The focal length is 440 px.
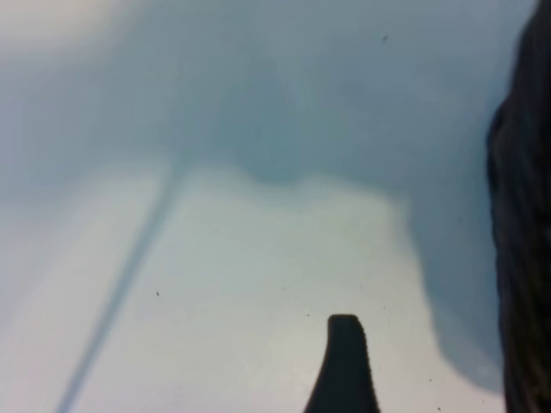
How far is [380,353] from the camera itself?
21.3 cm

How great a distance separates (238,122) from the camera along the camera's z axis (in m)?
0.213

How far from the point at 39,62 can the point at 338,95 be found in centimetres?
14.6

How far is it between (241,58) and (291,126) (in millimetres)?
40

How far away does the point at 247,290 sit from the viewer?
0.708 feet

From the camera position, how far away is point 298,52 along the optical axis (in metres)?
0.210

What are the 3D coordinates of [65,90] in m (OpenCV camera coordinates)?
(-0.105, -0.051, 0.218)

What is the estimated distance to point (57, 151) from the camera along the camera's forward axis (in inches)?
8.64

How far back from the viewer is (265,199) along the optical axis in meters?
0.214

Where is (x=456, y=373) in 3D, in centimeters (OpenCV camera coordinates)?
(8.3, 8.4, 21.1)

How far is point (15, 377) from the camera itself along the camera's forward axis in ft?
0.740

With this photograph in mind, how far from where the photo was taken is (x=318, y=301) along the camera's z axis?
21.4 centimetres

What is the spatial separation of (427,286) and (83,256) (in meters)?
0.167

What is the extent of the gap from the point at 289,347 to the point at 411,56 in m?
0.149

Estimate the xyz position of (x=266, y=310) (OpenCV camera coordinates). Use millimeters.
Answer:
(-7, 56, 216)

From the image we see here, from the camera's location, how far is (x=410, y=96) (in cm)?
20.6

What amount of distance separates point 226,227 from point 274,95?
67 millimetres

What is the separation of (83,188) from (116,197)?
17mm
